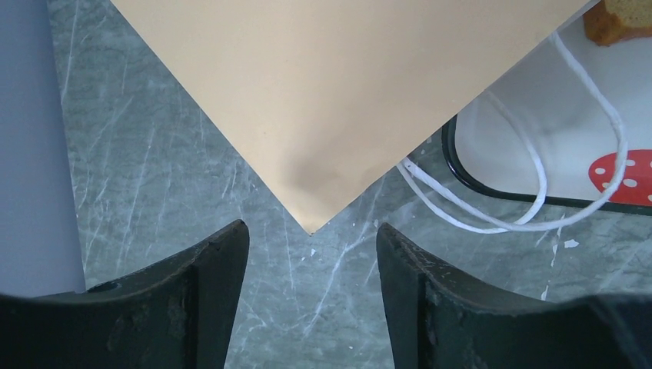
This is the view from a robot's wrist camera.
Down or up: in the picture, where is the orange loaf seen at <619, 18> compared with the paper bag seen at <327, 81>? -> up
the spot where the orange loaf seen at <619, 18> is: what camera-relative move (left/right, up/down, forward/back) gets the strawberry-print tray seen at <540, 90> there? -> 2.0 centimetres right; 3.0 centimetres up; 3.8 centimetres back
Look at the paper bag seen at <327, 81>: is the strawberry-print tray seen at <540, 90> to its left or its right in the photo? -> right
